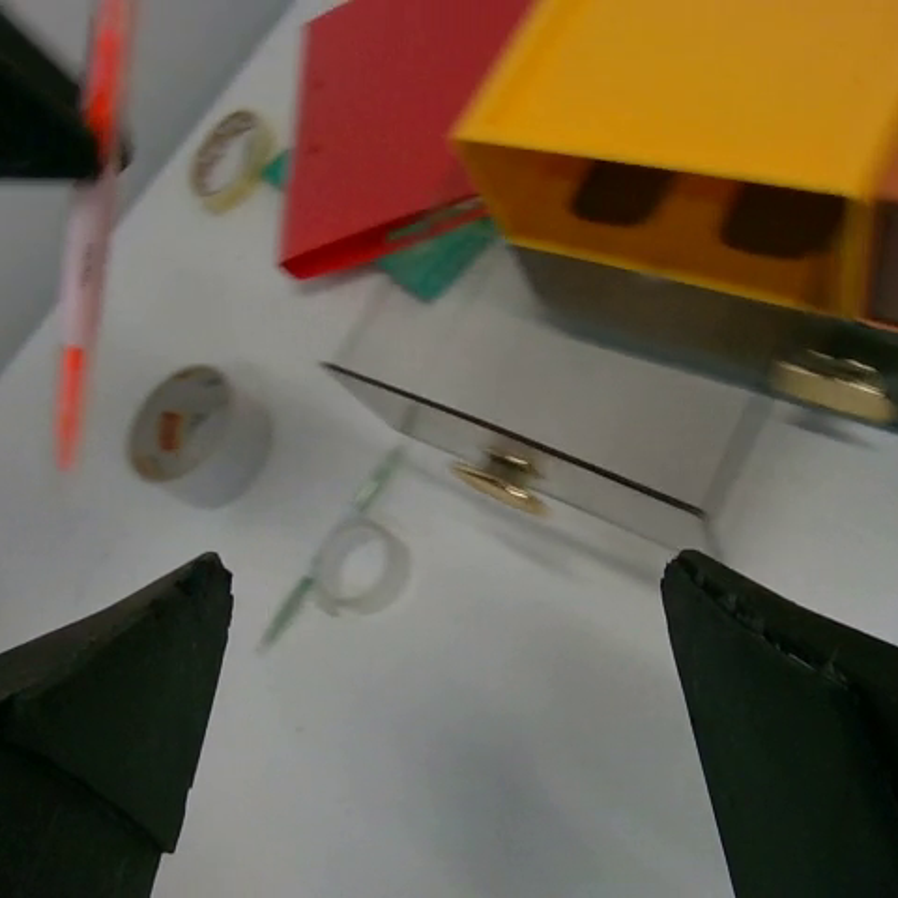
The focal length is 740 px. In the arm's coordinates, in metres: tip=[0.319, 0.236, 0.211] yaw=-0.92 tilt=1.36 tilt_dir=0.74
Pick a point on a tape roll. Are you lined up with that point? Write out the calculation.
Tape roll: at (202, 429)
Going straight down, the gripper lands at: (649, 721)
Offset right in the picture: about -0.281 m
Offset up in the picture: about 0.215 m
Picture right, in the arm's axes = (cos(yaw), sin(yaw)) = (cos(-0.92), sin(-0.92)) = (0.606, -0.796)
Picture up, in the arm's axes = (-sin(yaw), cos(yaw)) = (0.796, 0.606)
Move = offset right * picture right + offset up * picture up = -0.281 * (0.606, -0.796) + 0.215 * (0.796, 0.606) = (0.001, 0.354) m
New position = tip + move = (0.319, 0.236) + (0.001, 0.354) = (0.320, 0.590) m
Length of the move = sqrt(0.001^2 + 0.354^2) = 0.354 m
Lined up (within 0.02 m)? 0.354 >= 0.02, so no
